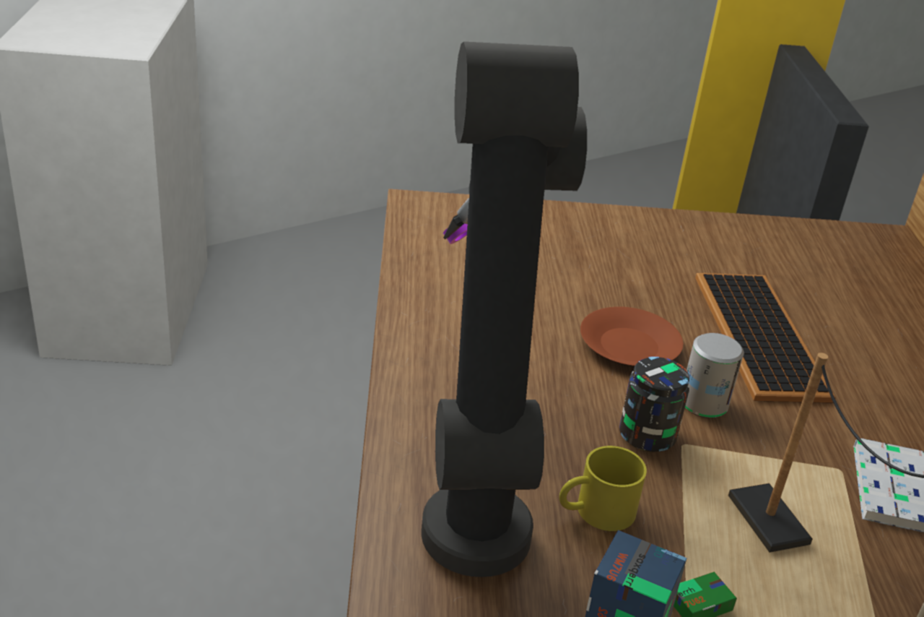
Question: How far does the jar at x=655, y=404 lie from the point of view of this shot?
Answer: About 1.49 m.

Question: Okay, how far behind the spot at x=508, y=461 does the plate at x=630, y=334 sit?
Answer: Depth difference is 0.54 m.

Question: Let me know the depth of the keyboard at x=761, y=337.
Answer: The camera is 1.79 m from the keyboard at x=761, y=337.

Question: the can at x=712, y=374 further from lens than the spot at x=728, y=319
Answer: No.

Question: From this vantage point, how far off is the spot at x=655, y=363?
Answer: The camera is 1.53 m from the spot at x=655, y=363.

Question: Compared with the spot at x=510, y=380, is the spot at x=650, y=192 closer to the camera?
Answer: No.

